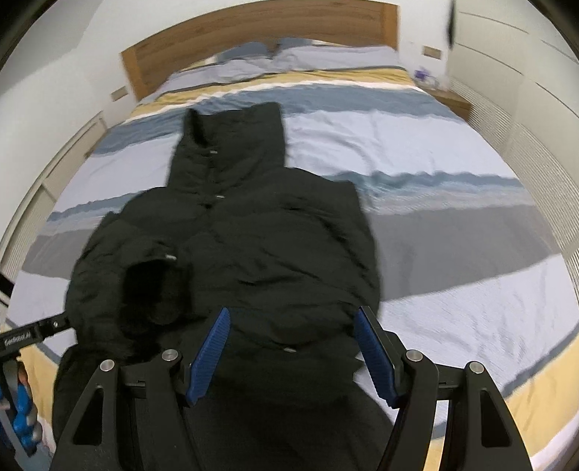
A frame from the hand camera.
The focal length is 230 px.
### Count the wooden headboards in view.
There is one wooden headboard.

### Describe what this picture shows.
A black garment lies spread out on a bed with a striped cover and a wooden headboard, with dark gripper parts with blue strips visible at the lower edge.

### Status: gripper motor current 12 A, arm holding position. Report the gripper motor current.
12 A

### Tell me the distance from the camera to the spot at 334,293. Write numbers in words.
nine inches

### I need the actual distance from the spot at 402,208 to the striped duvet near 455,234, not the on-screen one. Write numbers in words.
four inches

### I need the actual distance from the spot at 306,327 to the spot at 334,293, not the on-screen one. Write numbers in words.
two inches

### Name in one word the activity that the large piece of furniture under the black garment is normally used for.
Sleeping

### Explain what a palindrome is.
A palindrome is a word or phrase that reads the same forwards and backwards.

